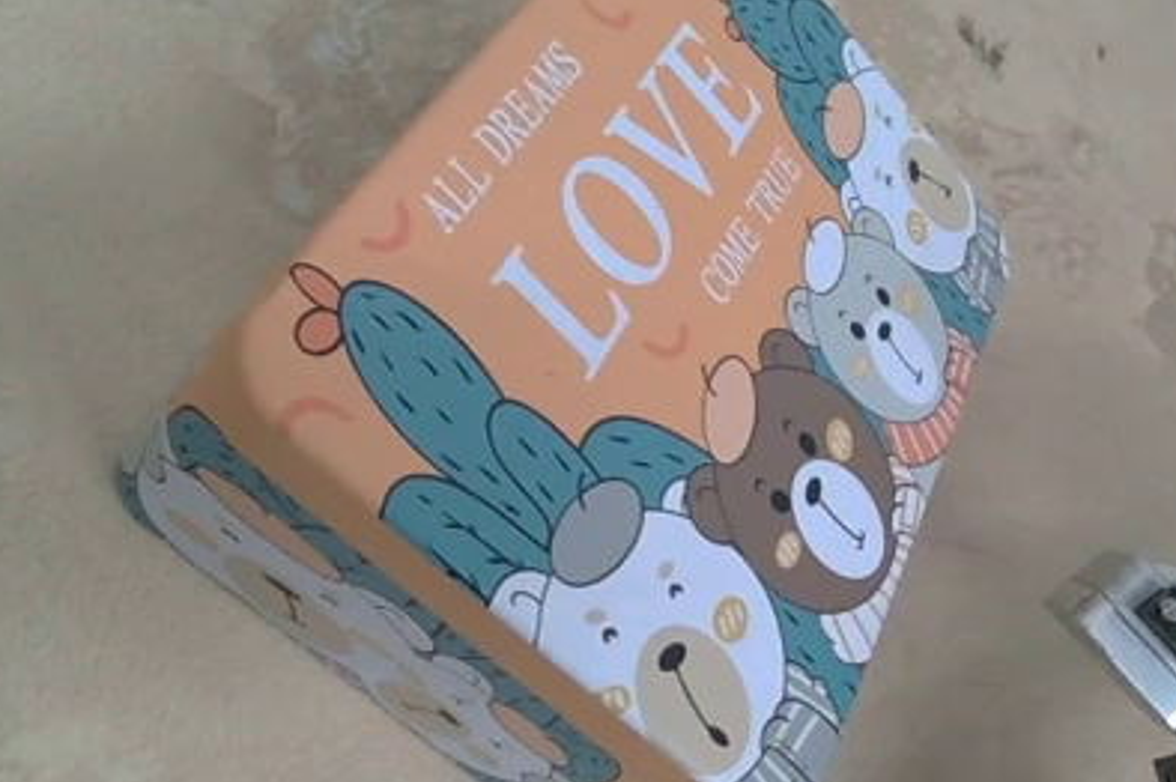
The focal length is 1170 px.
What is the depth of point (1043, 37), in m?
0.488
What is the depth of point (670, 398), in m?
0.211
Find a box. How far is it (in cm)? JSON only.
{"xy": [571, 443], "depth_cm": 19.5}
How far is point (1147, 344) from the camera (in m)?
0.487
